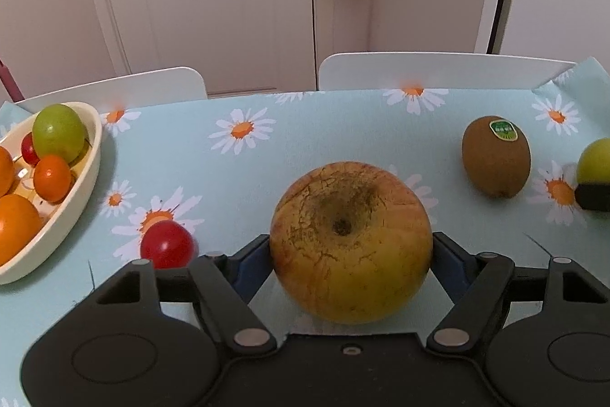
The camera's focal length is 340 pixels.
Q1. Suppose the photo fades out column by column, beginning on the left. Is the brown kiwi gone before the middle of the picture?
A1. no

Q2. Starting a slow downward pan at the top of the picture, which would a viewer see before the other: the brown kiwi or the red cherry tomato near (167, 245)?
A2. the brown kiwi

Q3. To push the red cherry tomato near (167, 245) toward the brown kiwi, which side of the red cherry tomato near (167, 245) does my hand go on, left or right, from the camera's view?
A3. left

